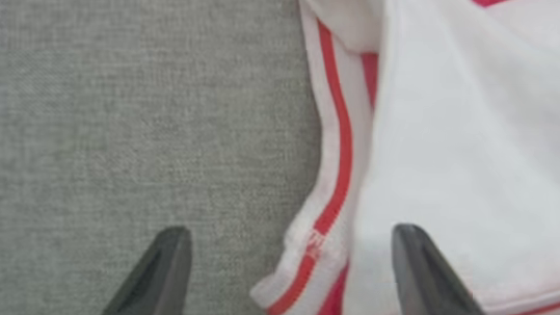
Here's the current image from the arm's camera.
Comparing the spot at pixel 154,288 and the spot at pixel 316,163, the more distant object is the spot at pixel 316,163.
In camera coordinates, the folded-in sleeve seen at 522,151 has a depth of five inches.
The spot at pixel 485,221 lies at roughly five inches from the camera.
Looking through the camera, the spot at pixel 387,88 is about five inches away.
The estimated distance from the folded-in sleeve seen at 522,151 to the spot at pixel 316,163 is two inches.
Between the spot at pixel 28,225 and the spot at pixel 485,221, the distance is four inches.
